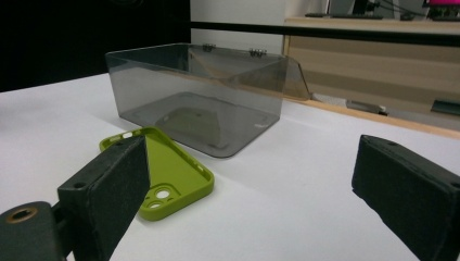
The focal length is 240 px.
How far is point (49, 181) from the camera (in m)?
0.237
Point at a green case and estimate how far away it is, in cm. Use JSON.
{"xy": [181, 177], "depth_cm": 24.4}
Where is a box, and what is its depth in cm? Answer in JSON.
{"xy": [202, 91], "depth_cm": 25.2}
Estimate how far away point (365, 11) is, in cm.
154.5
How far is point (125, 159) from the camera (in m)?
0.077
